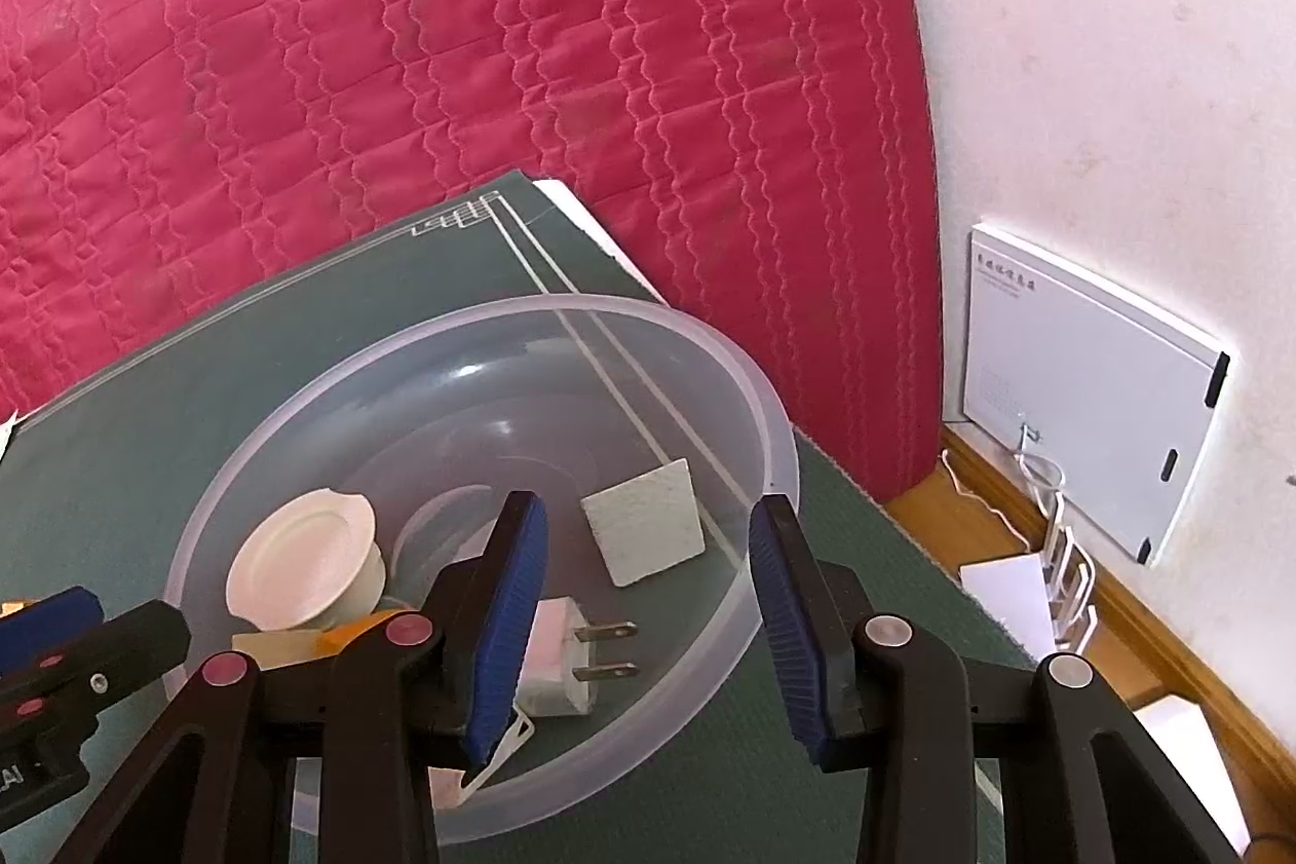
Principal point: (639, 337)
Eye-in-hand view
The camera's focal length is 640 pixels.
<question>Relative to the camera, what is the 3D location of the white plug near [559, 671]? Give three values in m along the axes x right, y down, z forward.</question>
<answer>(-0.020, 0.079, 0.138)</answer>
